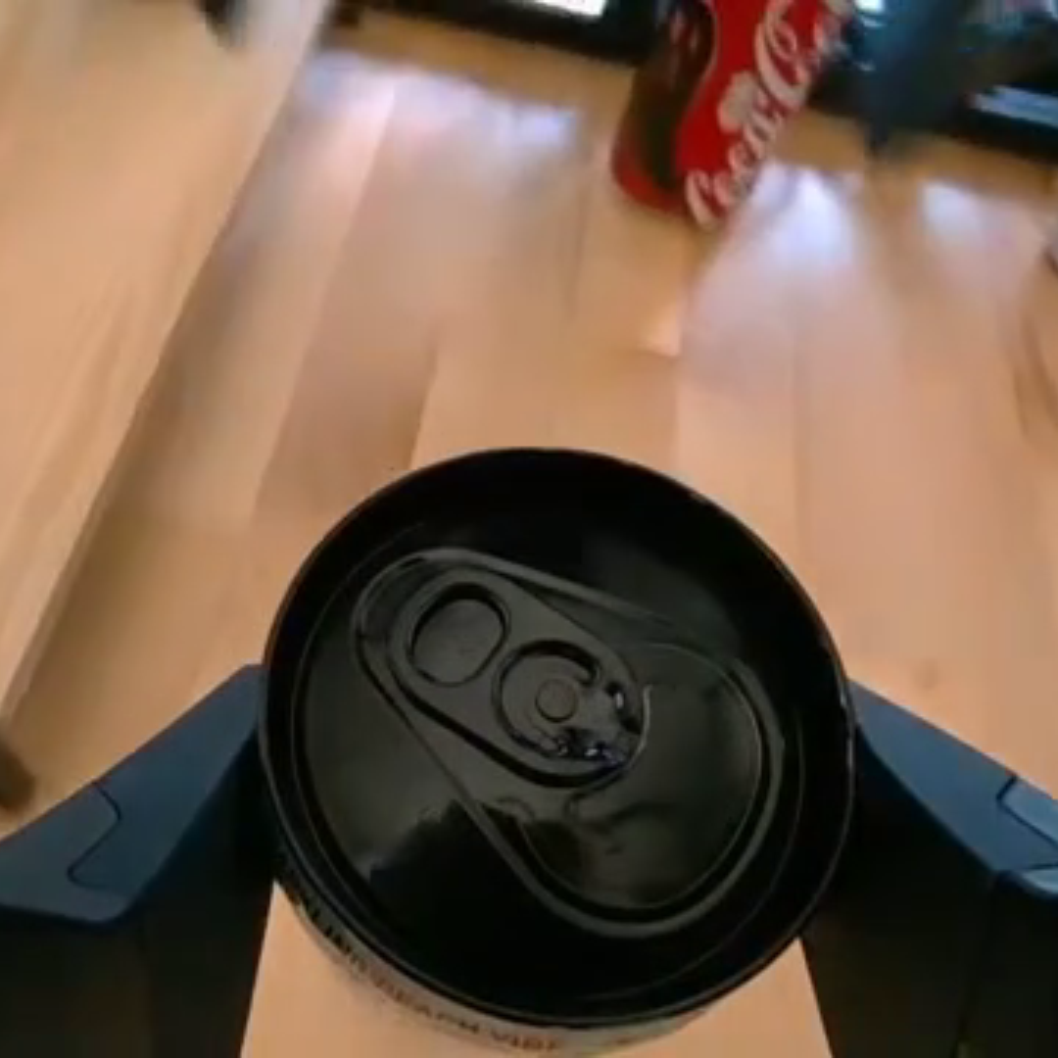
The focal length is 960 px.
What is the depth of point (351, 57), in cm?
45.2
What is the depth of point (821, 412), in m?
0.368
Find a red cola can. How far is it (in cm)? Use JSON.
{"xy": [742, 48], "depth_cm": 34.5}
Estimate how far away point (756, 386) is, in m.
0.371
